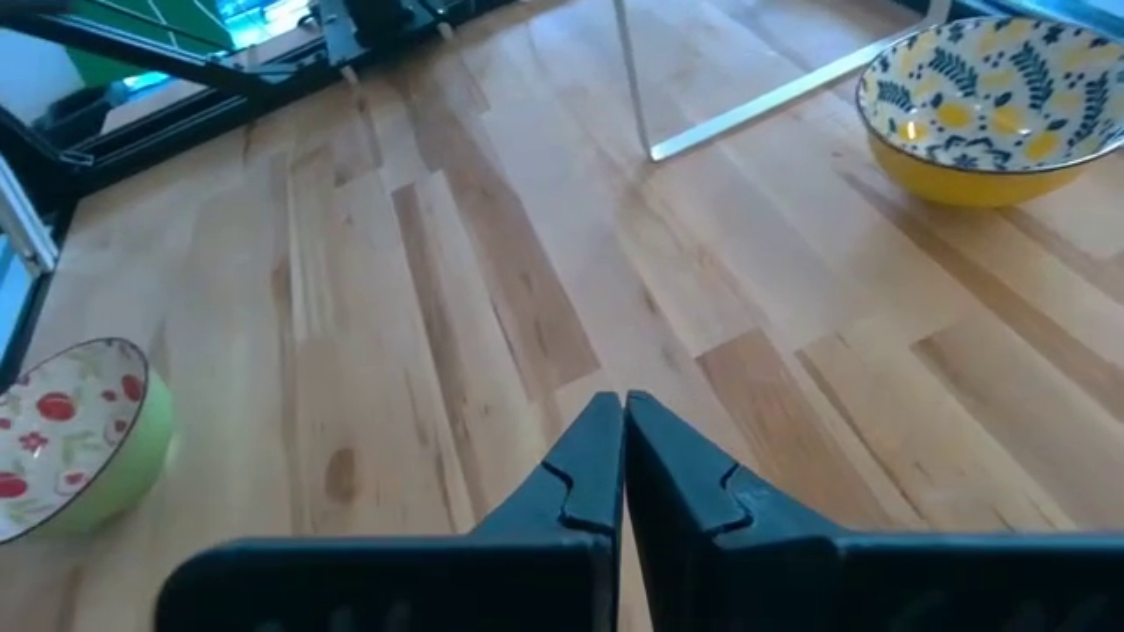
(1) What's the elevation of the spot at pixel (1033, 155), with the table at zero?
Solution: It's 1.5 cm up.
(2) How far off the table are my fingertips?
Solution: The drop is 16.0 cm.
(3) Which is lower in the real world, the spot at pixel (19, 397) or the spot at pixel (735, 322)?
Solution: It's the spot at pixel (735, 322).
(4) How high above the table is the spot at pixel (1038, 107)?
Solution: It's 2.5 cm up.
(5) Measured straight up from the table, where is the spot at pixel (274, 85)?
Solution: Its height is 2.2 cm.
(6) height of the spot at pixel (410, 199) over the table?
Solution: It's 0.0 cm up.
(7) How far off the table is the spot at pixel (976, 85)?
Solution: It's 2.8 cm up.
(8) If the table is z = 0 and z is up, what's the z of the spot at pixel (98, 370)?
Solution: Its height is 3.9 cm.
